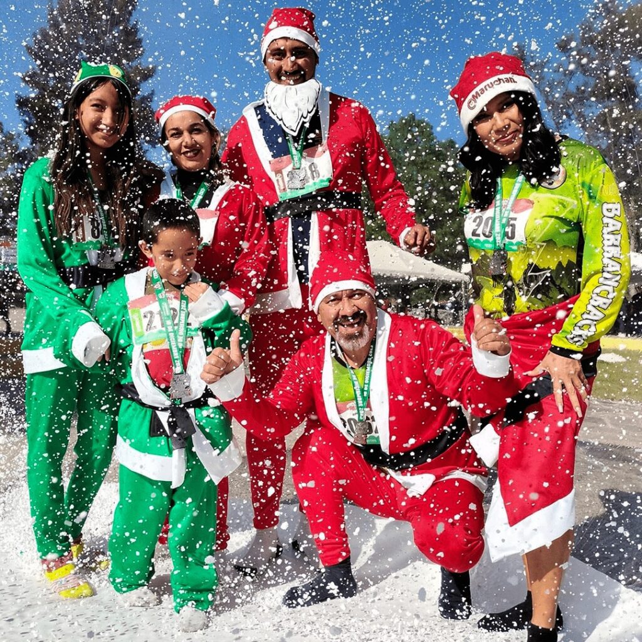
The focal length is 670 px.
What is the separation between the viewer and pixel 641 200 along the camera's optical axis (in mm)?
19969

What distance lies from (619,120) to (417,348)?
20.1 meters

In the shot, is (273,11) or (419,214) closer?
(273,11)

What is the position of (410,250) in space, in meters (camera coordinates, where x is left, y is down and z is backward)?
(-0.42, -0.33, -3.15)

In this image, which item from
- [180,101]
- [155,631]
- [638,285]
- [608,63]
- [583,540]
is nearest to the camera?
[155,631]

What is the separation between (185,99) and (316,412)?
1558mm

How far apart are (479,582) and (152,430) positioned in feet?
5.35

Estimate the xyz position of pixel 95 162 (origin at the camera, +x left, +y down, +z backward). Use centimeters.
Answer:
(103, -73, -310)

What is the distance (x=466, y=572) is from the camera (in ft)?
9.09

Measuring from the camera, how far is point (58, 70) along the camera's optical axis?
16531mm

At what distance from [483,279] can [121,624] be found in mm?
1968

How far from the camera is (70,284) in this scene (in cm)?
296

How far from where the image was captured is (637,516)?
13.6 feet

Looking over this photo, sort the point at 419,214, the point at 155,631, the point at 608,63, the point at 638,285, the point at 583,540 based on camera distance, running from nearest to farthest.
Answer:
1. the point at 155,631
2. the point at 583,540
3. the point at 608,63
4. the point at 638,285
5. the point at 419,214

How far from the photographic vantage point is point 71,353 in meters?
2.87

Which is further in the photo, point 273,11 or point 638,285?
point 638,285

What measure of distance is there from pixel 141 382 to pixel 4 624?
1.06 m

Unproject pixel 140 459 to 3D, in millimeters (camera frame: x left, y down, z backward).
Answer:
(729, 561, -2727)

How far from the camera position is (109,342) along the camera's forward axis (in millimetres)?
2686

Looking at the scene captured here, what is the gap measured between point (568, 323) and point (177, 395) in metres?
1.52

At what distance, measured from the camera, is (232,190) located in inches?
121

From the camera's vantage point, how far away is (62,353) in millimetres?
2873

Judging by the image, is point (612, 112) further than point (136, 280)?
Yes
